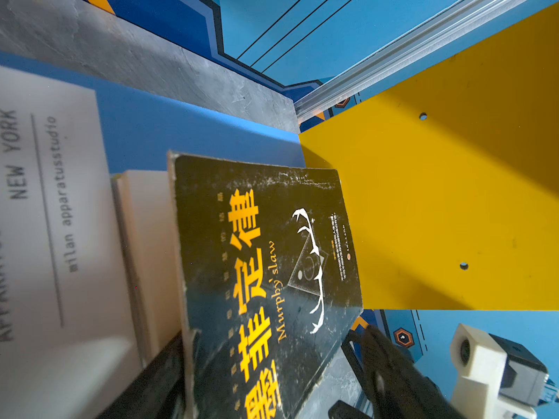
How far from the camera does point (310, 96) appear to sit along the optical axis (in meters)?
0.632

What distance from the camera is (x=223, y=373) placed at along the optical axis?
89 mm

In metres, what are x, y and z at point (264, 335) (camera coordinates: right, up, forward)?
(-0.007, -0.057, 0.114)

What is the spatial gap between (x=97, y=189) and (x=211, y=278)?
0.054 m

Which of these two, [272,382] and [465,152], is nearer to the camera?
[272,382]

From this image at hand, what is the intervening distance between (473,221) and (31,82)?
27.9 cm

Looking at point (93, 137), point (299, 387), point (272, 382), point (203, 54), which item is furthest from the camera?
point (203, 54)

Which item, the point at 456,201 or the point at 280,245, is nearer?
the point at 280,245

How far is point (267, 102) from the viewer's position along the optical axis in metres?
0.515

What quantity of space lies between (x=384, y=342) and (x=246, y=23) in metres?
0.438

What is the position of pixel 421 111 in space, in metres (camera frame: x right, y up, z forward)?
(0.129, 0.083, 0.211)

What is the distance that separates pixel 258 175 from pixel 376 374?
0.096 m

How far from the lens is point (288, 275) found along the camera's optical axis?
0.140 metres

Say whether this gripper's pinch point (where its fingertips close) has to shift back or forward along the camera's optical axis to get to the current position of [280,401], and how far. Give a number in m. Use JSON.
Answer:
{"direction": "forward", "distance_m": 0.023}

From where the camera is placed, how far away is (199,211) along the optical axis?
9.0 centimetres

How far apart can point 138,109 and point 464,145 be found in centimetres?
24.5

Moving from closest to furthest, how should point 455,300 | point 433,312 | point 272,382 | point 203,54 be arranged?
point 272,382, point 455,300, point 203,54, point 433,312

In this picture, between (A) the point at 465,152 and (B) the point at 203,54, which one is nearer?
(A) the point at 465,152

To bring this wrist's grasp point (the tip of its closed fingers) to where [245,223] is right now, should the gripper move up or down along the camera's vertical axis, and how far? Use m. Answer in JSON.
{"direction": "up", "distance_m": 0.043}

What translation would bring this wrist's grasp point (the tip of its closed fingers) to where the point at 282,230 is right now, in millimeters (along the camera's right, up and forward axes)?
(2, 38, 46)

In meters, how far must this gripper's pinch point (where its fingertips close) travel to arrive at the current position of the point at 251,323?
0.017

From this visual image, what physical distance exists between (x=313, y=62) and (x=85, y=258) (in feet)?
1.795

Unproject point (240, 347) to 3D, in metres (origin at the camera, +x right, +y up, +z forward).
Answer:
(-0.016, -0.054, 0.099)

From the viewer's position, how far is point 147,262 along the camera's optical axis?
0.095 meters

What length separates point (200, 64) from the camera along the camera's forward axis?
1.248 feet

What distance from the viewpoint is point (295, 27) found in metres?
0.402

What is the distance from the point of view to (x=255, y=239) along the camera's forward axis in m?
0.118
